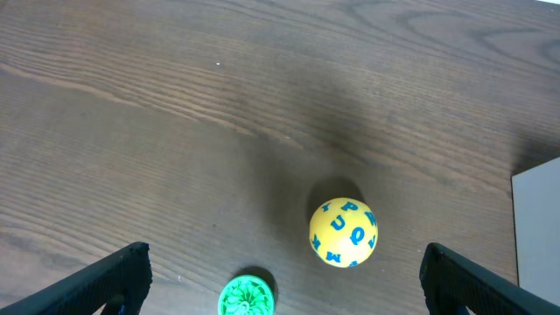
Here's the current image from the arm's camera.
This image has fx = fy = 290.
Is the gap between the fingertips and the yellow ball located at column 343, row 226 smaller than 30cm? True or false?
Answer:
true
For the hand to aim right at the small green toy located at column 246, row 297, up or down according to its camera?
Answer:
down
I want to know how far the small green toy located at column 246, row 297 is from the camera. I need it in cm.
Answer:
approx. 26.2cm
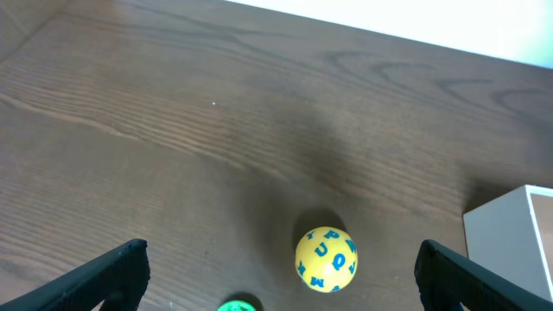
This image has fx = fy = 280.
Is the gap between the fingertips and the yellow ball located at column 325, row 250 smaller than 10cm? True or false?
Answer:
false
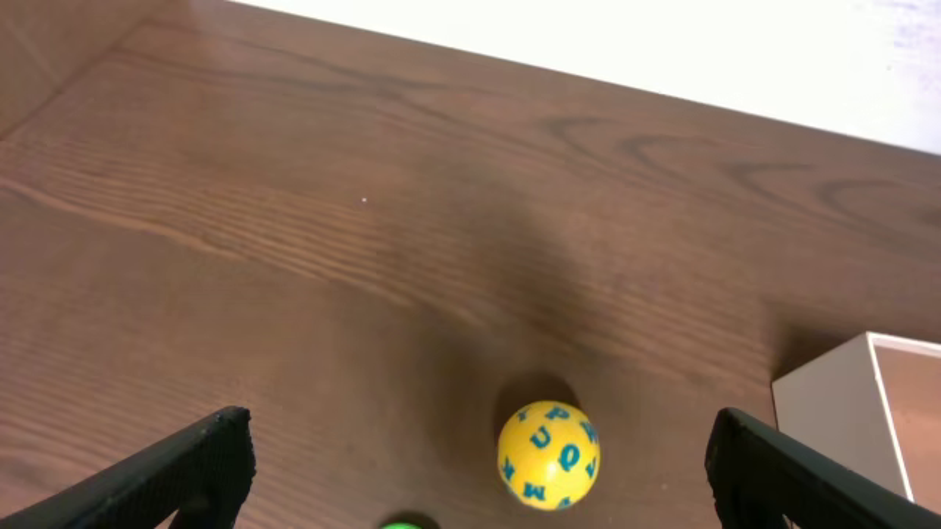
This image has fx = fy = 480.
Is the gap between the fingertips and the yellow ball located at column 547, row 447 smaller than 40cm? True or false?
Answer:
true
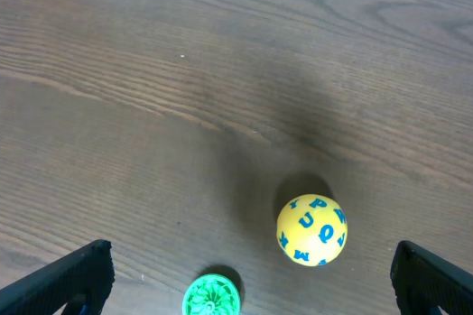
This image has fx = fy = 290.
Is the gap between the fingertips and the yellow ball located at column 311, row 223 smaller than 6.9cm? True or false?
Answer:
false
